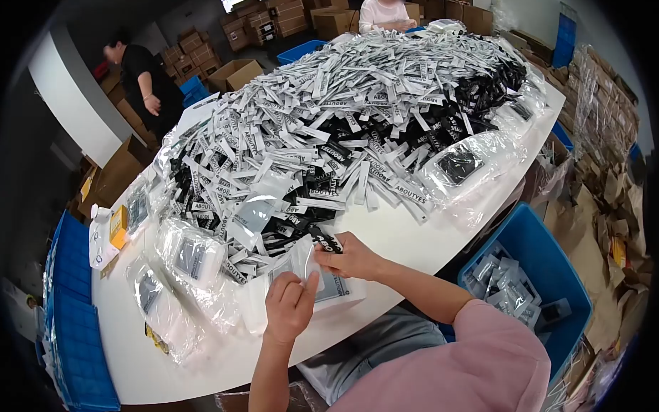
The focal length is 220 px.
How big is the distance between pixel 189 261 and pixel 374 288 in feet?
1.483

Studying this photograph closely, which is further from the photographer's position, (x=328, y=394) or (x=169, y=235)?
(x=169, y=235)

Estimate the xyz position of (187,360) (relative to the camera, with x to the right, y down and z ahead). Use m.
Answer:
(-0.381, 0.418, 0.382)

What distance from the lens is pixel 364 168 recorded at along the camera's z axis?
0.578 m

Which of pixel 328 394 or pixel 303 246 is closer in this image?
pixel 303 246

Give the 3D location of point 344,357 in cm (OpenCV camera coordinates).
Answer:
(4.1, 40.9, 48.9)

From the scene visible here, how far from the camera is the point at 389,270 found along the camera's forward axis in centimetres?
32.9

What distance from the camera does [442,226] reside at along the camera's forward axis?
473 mm

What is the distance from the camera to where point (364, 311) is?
0.424 metres

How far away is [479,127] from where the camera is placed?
1.666 ft

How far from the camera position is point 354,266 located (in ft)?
1.014

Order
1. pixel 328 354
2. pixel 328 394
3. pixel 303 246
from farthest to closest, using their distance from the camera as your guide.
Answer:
1. pixel 328 354
2. pixel 328 394
3. pixel 303 246

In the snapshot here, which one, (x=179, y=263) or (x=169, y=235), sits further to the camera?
(x=169, y=235)

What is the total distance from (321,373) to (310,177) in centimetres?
53.3

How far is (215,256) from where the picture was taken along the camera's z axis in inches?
17.91

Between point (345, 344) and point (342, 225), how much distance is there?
0.338 m

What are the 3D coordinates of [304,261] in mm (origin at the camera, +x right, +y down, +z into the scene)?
(-41, 91, 354)

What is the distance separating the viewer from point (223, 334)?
17.12 inches

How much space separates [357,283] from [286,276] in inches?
7.97

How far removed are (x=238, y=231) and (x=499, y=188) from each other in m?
0.679

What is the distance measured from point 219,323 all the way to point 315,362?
28.8 cm

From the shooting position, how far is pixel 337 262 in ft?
1.033

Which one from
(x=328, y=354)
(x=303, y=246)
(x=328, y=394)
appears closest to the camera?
(x=303, y=246)
